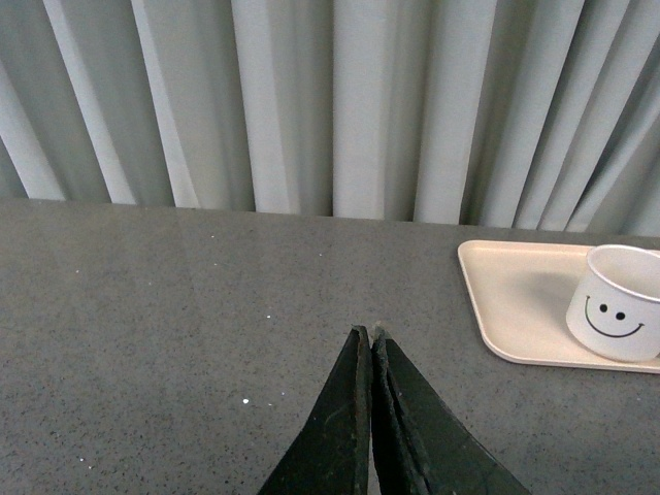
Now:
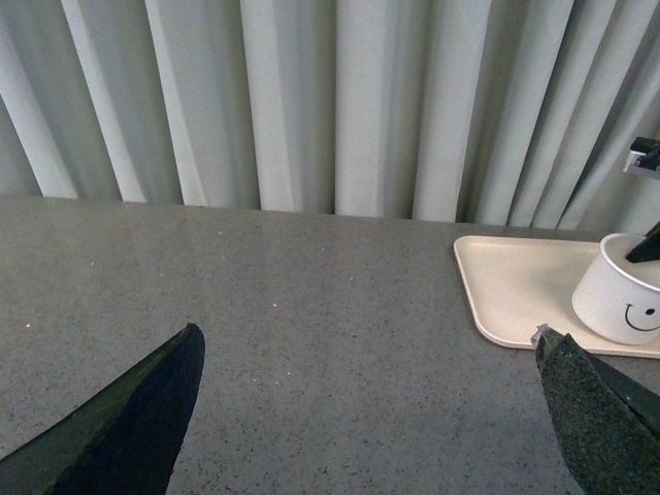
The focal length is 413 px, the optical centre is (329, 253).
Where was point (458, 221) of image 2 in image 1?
[462, 223]
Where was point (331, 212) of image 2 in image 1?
[329, 214]
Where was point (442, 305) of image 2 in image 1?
[446, 316]
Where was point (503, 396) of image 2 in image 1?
[513, 419]
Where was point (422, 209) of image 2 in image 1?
[424, 211]
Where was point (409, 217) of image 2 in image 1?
[411, 218]
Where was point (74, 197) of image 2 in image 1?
[61, 199]
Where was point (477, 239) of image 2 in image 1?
[482, 243]
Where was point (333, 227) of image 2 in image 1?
[331, 230]
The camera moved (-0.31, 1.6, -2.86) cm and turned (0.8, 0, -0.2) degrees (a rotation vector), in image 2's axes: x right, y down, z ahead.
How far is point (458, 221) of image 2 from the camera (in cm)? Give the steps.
Same point in image 1: (462, 223)
Lens distortion: small
Without the rotation = (462, 223) rotated by (-0.8, 0, 0.2) degrees = (462, 229)
Shift in y = 229 − 221 = 8 px, too small to triangulate
Depth by eye ≈ 70.4 cm
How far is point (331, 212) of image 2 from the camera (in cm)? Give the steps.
Same point in image 1: (329, 214)
Lens distortion: small
Without the rotation = (329, 214) rotated by (-0.8, 0, 0.2) degrees = (329, 220)
Shift in y = 220 − 212 = 8 px, too small to triangulate
Depth by eye ≈ 72.1 cm
